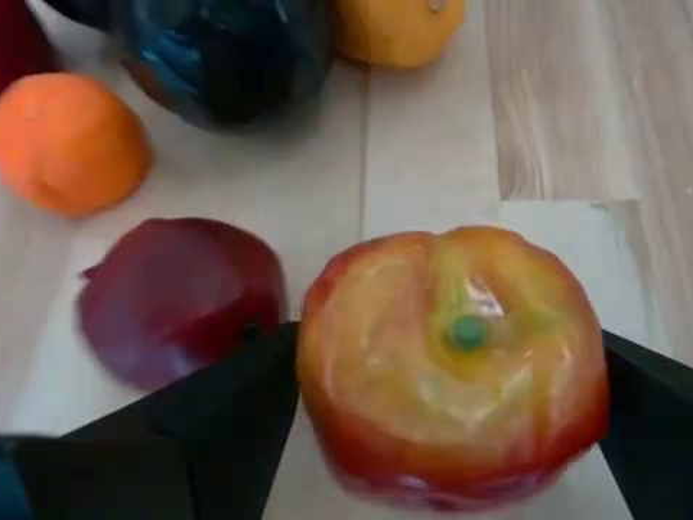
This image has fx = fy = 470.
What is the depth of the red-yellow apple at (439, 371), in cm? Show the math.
Physical span ~ 5.0 cm
Edges: (301, 391), (603, 348)
Span in pixels = sqrt((603 - 301)**2 + (391 - 348)**2) = 305 px
Depth = focal length * physical span / span in pixels = 470 * 5.0 / 305 = 7.7 cm
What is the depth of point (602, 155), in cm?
15.5
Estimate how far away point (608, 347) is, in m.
0.090
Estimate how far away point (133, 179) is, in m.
0.152
